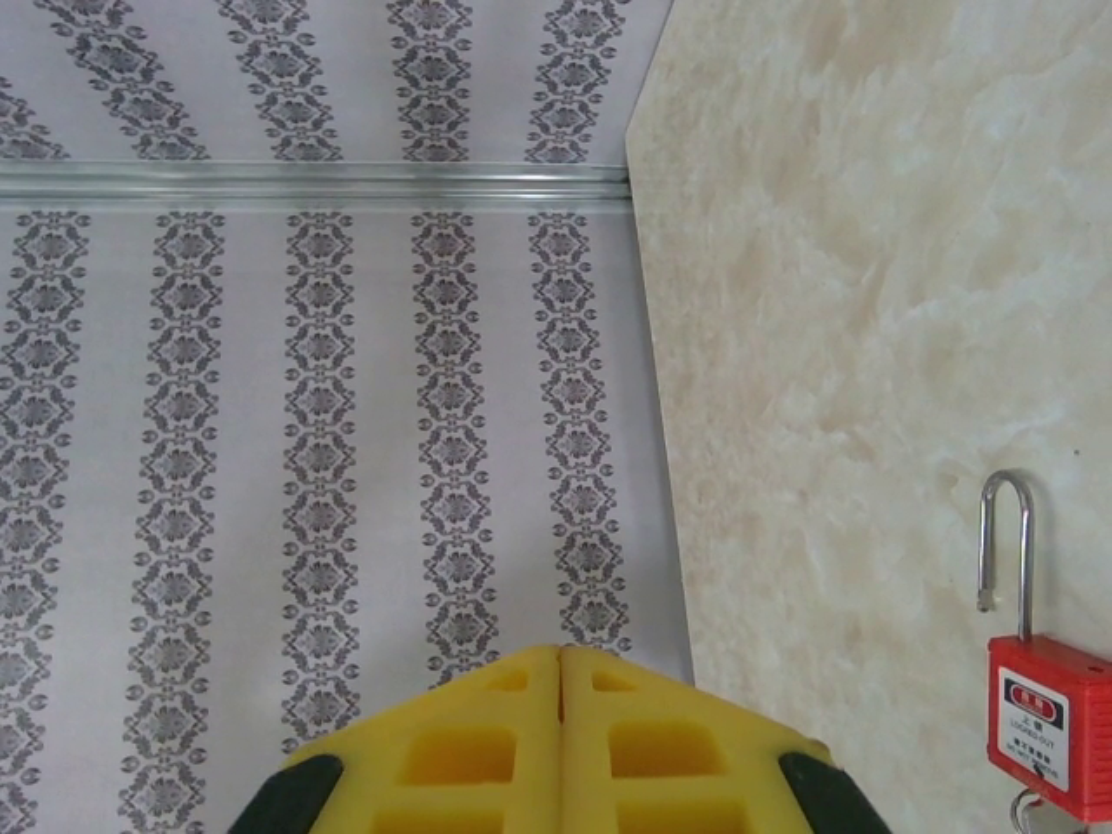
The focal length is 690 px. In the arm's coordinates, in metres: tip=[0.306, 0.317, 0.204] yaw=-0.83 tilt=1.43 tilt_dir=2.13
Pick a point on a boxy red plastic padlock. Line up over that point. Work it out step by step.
Boxy red plastic padlock: pixel (1048, 687)
Going straight down, the gripper lands: right of the image
Offset right in the image ~ -0.083 m
Offset up in the image ~ -0.080 m
Image right, in the arm's axes = (cos(yaw), sin(yaw)) = (cos(-0.83), sin(-0.83)) = (0.675, -0.738)
Image up, in the arm's axes = (-sin(yaw), cos(yaw)) = (0.738, 0.675)
Move = offset right * image right + offset up * image up = -0.083 * (0.675, -0.738) + (-0.080) * (0.738, 0.675) = (-0.115, 0.007) m
Goal = tip + move = (0.306, 0.317) + (-0.115, 0.007) = (0.191, 0.324) m
Distance to move = sqrt((-0.115)**2 + 0.007**2) = 0.115 m
Lined up before moving (within 0.02 m)? 0.115 >= 0.02, so no
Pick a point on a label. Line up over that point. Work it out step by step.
Label: pixel (1032, 730)
Going straight down, the gripper lands: right of the image
Offset right in the image ~ -0.084 m
Offset up in the image ~ -0.098 m
Image right, in the arm's axes = (cos(yaw), sin(yaw)) = (cos(-0.83), sin(-0.83)) = (0.675, -0.738)
Image up, in the arm's axes = (-sin(yaw), cos(yaw)) = (0.738, 0.675)
Move = offset right * image right + offset up * image up = -0.084 * (0.675, -0.738) + (-0.098) * (0.738, 0.675) = (-0.129, -0.004) m
Goal = tip + move = (0.306, 0.317) + (-0.129, -0.004) = (0.177, 0.313) m
Distance to move = sqrt((-0.129)**2 + (-0.004)**2) = 0.129 m
Lined up before moving (within 0.02 m)? 0.129 >= 0.02, so no
